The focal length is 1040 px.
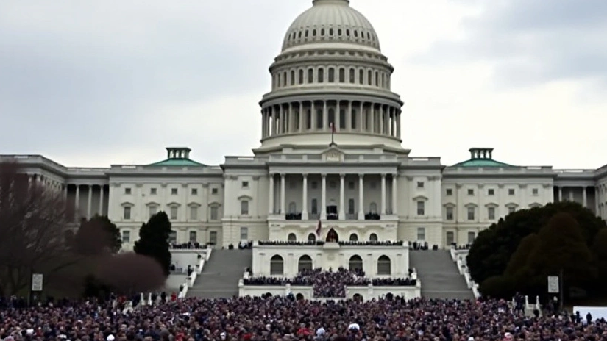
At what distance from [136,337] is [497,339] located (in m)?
10.2

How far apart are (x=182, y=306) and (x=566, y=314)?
2278 centimetres

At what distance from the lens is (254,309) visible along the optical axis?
177 feet

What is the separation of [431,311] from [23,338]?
30260 millimetres

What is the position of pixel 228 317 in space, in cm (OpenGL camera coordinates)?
(-334, -655, -4676)

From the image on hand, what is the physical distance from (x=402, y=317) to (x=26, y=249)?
40094 millimetres

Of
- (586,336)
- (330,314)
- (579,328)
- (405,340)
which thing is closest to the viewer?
(405,340)

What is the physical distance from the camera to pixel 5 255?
7560cm

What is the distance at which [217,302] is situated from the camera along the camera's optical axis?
62.4 m

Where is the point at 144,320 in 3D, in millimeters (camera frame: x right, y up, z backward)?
(-6443, -6100, -42611)

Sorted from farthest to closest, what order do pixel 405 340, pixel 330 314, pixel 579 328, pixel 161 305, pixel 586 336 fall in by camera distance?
pixel 161 305
pixel 330 314
pixel 579 328
pixel 586 336
pixel 405 340

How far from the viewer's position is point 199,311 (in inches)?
2011

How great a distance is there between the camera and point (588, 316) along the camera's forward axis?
52.1m

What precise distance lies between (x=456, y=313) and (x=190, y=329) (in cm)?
2102

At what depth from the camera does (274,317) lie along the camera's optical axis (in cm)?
4651

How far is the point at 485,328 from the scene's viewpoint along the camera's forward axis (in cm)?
3878

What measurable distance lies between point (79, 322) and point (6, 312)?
15.1 m

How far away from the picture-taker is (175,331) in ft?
113

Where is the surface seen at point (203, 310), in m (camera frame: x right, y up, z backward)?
(-5.10, -7.14, -53.45)

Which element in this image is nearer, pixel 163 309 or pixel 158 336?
pixel 158 336

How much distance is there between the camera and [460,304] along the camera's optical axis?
2623 inches

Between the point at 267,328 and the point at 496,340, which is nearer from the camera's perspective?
the point at 496,340

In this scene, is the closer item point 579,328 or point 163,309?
point 579,328
